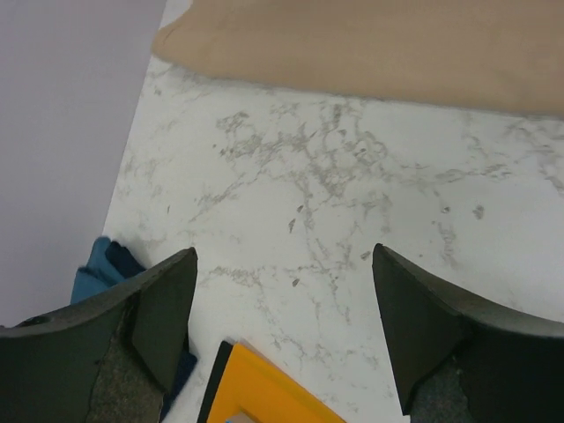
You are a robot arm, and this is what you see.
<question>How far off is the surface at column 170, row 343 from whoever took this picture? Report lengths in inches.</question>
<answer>4.5</answer>
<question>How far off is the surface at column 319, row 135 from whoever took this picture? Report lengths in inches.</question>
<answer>14.7</answer>
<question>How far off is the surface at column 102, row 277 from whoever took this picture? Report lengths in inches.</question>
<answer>19.6</answer>
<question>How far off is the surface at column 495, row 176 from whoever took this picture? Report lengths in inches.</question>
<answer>10.7</answer>
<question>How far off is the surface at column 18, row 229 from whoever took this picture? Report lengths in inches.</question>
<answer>20.5</answer>
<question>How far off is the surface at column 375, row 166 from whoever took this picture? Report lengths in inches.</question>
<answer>13.1</answer>
